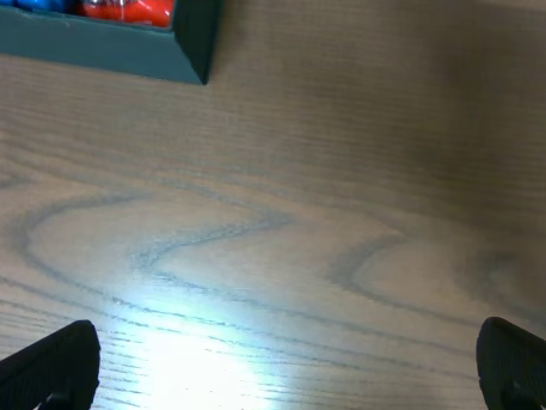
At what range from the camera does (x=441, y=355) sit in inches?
10.47

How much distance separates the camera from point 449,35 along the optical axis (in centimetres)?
27.9

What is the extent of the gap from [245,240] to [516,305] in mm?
196

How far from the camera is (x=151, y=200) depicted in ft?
0.92

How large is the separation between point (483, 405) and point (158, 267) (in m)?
0.25

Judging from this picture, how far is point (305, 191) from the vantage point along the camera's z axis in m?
0.28

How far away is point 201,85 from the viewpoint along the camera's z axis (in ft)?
0.93

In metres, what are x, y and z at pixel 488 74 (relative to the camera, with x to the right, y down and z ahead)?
(0.156, -0.094, 0.276)

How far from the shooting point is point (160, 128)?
0.28m

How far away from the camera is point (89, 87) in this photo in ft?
0.94

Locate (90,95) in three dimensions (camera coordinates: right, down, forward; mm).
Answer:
(-134, -81, 287)

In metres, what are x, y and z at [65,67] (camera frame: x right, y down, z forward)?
(-0.154, -0.101, 0.288)

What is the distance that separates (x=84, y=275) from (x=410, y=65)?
28.0 centimetres

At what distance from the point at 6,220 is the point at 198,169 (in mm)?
146

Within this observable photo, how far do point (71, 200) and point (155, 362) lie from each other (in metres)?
0.13

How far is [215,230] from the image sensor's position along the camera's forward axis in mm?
278

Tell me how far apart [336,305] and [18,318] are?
0.748 ft

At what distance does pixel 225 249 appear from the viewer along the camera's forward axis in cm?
27.6
